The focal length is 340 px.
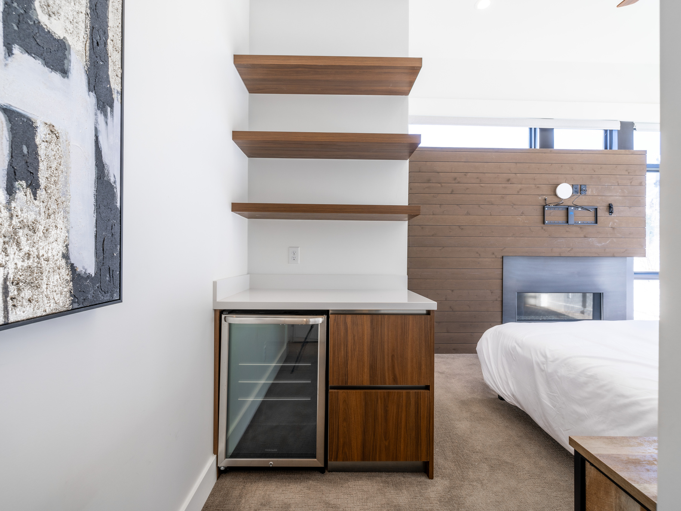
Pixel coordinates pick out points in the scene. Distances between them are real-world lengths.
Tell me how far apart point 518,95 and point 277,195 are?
331 centimetres

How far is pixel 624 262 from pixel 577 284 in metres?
0.64

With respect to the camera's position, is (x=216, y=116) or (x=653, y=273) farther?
(x=653, y=273)

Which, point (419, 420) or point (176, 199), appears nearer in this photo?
point (176, 199)

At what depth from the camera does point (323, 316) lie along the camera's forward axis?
1.71 m

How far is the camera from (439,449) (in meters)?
2.02

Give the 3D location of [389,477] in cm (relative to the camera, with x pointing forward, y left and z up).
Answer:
(174, -25, -112)

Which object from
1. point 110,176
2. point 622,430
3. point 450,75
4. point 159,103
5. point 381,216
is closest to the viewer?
point 110,176

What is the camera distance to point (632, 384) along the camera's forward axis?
4.99 ft

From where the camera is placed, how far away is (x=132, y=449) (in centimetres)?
98

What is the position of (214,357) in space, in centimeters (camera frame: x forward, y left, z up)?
(168, 62, -50)

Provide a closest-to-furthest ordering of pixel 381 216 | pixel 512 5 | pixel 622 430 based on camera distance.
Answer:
pixel 622 430 < pixel 381 216 < pixel 512 5

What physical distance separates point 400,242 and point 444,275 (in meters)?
1.84

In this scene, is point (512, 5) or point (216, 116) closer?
point (216, 116)

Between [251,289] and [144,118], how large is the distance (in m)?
1.41

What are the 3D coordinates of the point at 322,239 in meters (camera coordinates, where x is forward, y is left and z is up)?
(2.38, 0.13, 0.11)

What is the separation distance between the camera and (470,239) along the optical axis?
4.05 metres

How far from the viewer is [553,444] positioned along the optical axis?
2.10 metres

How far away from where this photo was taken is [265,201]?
7.79 ft

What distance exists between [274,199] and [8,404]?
1901mm

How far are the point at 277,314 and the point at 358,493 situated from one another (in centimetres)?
92

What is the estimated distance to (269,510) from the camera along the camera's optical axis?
1.50 metres

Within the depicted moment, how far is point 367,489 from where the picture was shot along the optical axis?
5.43 ft
